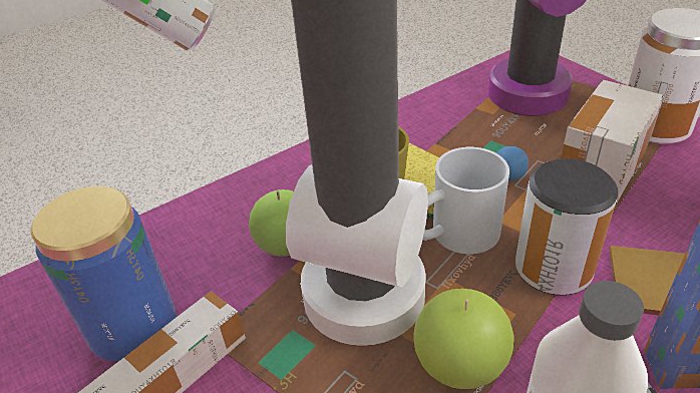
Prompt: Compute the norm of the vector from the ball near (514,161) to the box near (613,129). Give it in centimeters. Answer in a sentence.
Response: The distance of the ball near (514,161) from the box near (613,129) is about 10.5 cm.

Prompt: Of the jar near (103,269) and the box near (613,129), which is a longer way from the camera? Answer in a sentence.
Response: Checking the jar near (103,269) against the box near (613,129), the farther from the camera turns out to be the box.

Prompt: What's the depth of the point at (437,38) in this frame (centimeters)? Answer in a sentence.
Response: The camera sees the point at (437,38) at a depth of 285.9 cm.

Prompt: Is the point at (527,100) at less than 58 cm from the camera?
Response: Nope.

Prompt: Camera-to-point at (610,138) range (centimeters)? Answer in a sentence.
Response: The point at (610,138) lies at roughly 61.3 cm from the camera.

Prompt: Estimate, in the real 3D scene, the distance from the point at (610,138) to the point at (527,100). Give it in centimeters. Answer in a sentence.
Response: A string stretched from the point at (610,138) to the point at (527,100) would measure 17.9 cm.

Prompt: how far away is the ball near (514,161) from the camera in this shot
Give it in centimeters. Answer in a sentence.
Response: From where the picture was taken, the ball near (514,161) is about 66.7 cm away.

